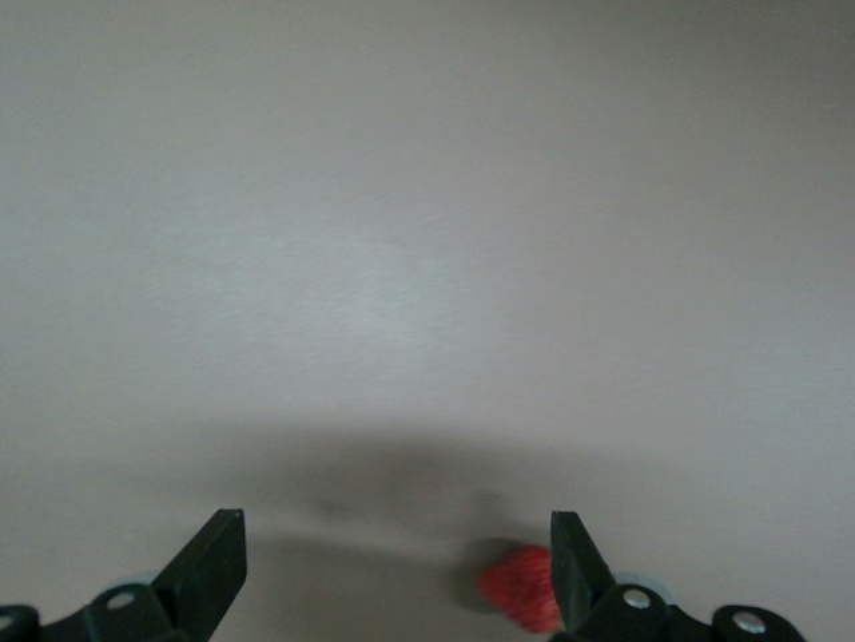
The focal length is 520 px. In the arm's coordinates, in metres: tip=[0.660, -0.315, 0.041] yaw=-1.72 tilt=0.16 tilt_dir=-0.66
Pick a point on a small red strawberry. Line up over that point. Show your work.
Small red strawberry: at (515, 585)
Where the gripper would land: (397, 482)
Gap right in the picture ≈ 0.045 m
Gap up in the picture ≈ -0.038 m
Picture right, in the arm's axes = (cos(yaw), sin(yaw)) = (cos(-1.72), sin(-1.72)) = (-0.149, -0.989)
Picture up, in the arm's axes = (-sin(yaw), cos(yaw)) = (0.989, -0.149)
Move = gap right * picture right + gap up * picture up = 0.045 * (-0.149, -0.989) + (-0.038) * (0.989, -0.149) = (-0.044, -0.039) m
Goal = tip + move = (0.660, -0.315) + (-0.044, -0.039) = (0.616, -0.354) m
Distance to move = sqrt((-0.044)^2 + (-0.039)^2) = 0.059 m
Already lined up (within 0.02 m)? 0.059 >= 0.02, so no
